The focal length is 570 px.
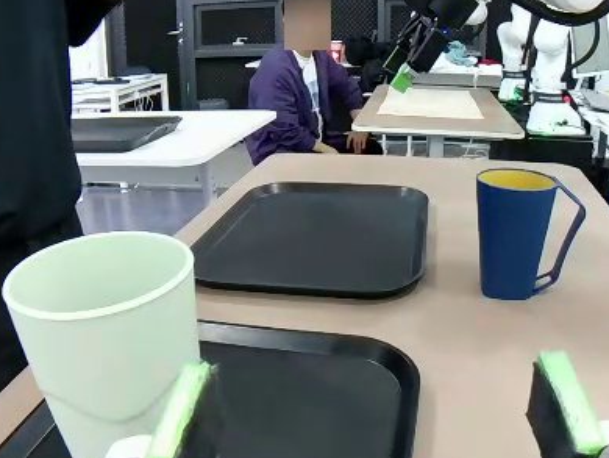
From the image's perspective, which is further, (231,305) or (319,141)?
(319,141)

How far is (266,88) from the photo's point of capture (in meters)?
2.259

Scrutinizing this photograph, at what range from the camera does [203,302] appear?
1.794 ft

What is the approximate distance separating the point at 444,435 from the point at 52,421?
11.04 inches

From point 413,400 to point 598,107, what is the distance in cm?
211.0

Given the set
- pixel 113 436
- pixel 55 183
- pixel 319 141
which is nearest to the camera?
pixel 113 436

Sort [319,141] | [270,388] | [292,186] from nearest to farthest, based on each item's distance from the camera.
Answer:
[270,388], [292,186], [319,141]

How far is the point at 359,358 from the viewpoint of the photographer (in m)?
0.443

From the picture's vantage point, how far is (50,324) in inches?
8.03

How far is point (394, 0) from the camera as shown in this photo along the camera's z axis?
4360mm

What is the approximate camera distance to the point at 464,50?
3.712m

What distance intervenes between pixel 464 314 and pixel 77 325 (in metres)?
0.385

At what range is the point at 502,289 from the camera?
0.524m

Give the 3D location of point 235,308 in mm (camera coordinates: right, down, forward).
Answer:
(-67, 76, 537)

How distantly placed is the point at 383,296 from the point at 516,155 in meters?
1.501

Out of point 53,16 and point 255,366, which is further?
point 53,16

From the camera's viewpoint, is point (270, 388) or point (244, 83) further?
point (244, 83)

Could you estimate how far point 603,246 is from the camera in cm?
62.8

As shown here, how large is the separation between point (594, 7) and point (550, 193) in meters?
0.330

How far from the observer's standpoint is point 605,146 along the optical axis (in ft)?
6.172

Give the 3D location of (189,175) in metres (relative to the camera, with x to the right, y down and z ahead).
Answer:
(-0.254, -0.115, 1.228)

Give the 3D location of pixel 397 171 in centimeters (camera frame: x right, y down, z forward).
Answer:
(15.9, -10.0, 96.5)

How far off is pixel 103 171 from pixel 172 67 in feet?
13.343
